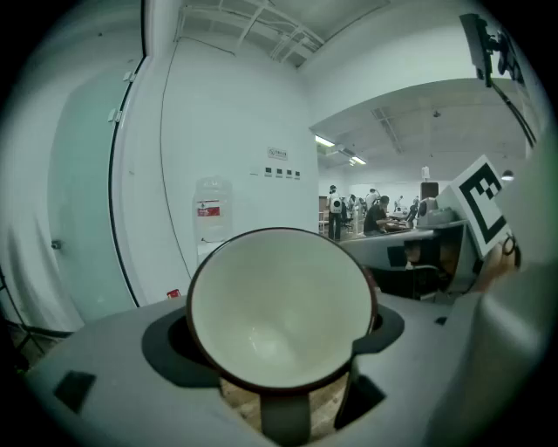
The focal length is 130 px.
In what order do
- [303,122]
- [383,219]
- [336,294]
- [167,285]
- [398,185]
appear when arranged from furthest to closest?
[398,185] → [383,219] → [303,122] → [167,285] → [336,294]

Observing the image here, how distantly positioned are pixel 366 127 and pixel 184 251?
4.994 meters

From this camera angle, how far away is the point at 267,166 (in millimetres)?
1251

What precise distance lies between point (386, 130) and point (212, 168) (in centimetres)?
493.7

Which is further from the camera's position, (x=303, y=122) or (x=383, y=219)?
(x=383, y=219)

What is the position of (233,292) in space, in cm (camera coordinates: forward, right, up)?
(7.7, -3.0, -4.5)

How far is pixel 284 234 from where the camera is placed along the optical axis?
9.5 cm

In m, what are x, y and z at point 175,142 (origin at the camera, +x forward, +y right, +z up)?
(0.740, -0.776, 0.606)

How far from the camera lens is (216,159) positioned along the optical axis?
955 mm

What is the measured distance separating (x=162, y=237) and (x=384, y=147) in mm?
6683

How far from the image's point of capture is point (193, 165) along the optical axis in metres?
0.854

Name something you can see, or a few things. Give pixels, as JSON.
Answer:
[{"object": "cup", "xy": [279, 306]}]

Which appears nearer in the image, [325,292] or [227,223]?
[325,292]

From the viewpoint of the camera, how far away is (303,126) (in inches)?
57.80

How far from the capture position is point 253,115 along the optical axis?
1074 mm

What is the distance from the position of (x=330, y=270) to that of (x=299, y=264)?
0.069ft

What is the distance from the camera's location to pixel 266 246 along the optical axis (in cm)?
9.2

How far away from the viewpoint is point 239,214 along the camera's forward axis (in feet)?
3.760
